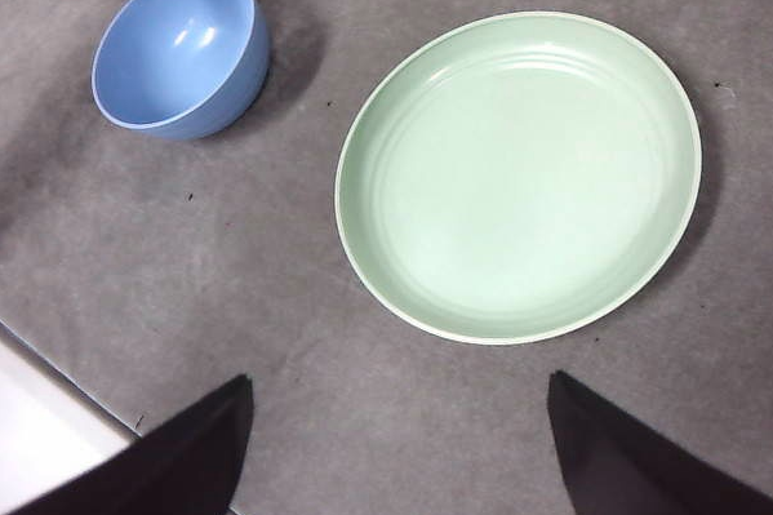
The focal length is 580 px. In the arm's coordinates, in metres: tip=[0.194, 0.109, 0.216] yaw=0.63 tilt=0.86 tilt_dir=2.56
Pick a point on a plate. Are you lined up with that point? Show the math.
Plate: pixel (520, 177)
Going straight down, the gripper lands at: (549, 463)
Offset right in the image ~ 0.001 m
Offset up in the image ~ 0.159 m
Image right, in the arm's axes = (cos(yaw), sin(yaw)) = (cos(0.63), sin(0.63)) = (0.808, 0.589)
Image up, in the arm's axes = (-sin(yaw), cos(yaw)) = (-0.589, 0.808)
Move = offset right * image right + offset up * image up = 0.001 * (0.808, 0.589) + 0.159 * (-0.589, 0.808) = (-0.093, 0.129) m
New position = tip + move = (0.194, 0.109) + (-0.093, 0.129) = (0.101, 0.238) m
Length of the move = sqrt((-0.093)**2 + 0.129**2) = 0.159 m
Lined up (within 0.02 m)? 0.159 >= 0.02, so no
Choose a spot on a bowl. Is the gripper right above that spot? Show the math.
Bowl: pixel (177, 49)
Going straight down, the gripper lands at: (549, 463)
Offset right in the image ~ -0.252 m
Offset up in the image ~ 0.310 m
Image right, in the arm's axes = (cos(yaw), sin(yaw)) = (cos(0.63), sin(0.63)) = (0.808, 0.589)
Image up, in the arm's axes = (-sin(yaw), cos(yaw)) = (-0.589, 0.808)
Move = offset right * image right + offset up * image up = -0.252 * (0.808, 0.589) + 0.310 * (-0.589, 0.808) = (-0.386, 0.102) m
New position = tip + move = (0.194, 0.109) + (-0.386, 0.102) = (-0.192, 0.211) m
Length of the move = sqrt((-0.386)**2 + 0.102**2) = 0.399 m
Lined up (within 0.02 m)? 0.399 >= 0.02, so no
